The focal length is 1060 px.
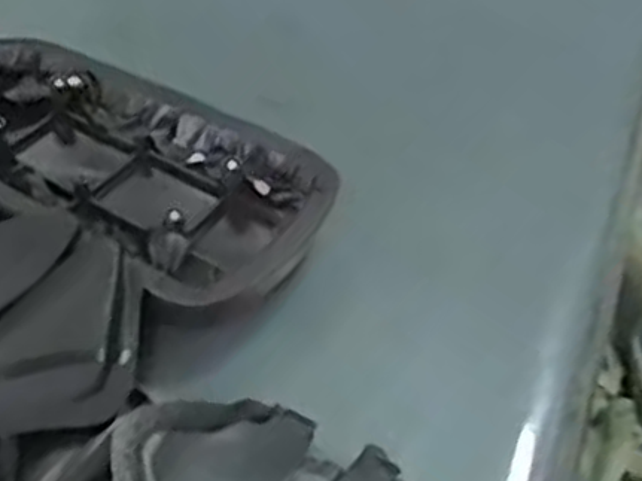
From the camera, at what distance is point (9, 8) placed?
4.468 ft

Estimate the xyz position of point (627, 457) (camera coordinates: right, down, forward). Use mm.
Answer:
(444, 315, 1571)

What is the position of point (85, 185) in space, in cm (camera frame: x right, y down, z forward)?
(-13.8, -3.2, 61.8)

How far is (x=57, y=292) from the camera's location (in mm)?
557

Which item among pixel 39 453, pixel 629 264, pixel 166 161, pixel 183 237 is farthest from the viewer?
pixel 629 264

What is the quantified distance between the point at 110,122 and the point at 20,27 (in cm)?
77.7

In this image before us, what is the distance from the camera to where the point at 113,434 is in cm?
47.3

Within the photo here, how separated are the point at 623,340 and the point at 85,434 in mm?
1208

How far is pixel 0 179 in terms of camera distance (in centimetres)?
60.5

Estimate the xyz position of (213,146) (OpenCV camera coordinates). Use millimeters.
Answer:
(-66, -58, 657)

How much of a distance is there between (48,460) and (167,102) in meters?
0.26

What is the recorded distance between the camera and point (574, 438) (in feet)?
5.13

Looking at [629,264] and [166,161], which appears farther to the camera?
[629,264]

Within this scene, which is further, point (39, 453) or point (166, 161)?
point (166, 161)

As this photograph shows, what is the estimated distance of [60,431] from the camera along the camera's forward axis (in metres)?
0.50

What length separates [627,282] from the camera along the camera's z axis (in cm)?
153.8

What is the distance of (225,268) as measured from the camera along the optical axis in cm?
59.1

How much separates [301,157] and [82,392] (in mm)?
209

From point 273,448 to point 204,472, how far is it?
4.4 centimetres

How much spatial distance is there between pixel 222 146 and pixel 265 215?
5.8 cm

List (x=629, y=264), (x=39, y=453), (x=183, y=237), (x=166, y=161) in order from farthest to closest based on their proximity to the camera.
(x=629, y=264)
(x=166, y=161)
(x=183, y=237)
(x=39, y=453)

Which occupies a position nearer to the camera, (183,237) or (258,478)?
(258,478)

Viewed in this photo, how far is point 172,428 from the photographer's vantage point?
1.618 feet
